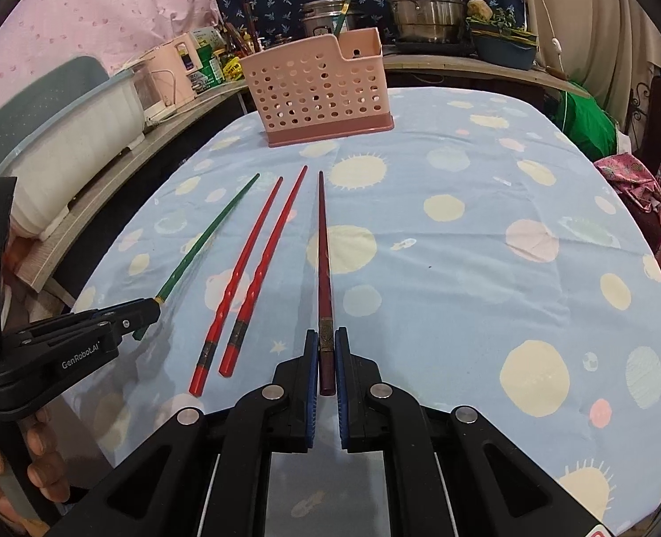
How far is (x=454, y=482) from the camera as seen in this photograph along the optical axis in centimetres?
4.7

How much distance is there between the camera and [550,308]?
0.135 m

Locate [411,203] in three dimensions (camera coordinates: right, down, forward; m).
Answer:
(0.070, -0.056, 0.225)

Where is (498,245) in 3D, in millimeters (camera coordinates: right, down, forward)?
(124, -17, 176)

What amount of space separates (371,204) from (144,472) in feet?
0.776

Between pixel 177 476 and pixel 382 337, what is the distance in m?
0.133

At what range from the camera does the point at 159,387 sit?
0.160 meters

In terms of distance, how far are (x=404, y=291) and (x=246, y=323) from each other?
0.354ft

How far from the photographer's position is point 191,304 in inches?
8.12

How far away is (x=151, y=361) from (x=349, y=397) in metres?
0.184

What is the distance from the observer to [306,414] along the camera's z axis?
67mm

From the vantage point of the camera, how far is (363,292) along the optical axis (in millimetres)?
180

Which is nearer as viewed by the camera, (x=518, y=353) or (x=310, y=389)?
(x=310, y=389)

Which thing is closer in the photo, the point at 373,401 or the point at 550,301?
the point at 373,401

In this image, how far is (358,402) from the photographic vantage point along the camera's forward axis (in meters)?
0.071

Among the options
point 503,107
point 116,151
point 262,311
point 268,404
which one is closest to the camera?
point 268,404

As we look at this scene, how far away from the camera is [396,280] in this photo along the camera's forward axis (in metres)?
0.180

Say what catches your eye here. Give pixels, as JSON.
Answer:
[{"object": "dark maroon chopstick", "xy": [324, 257]}]
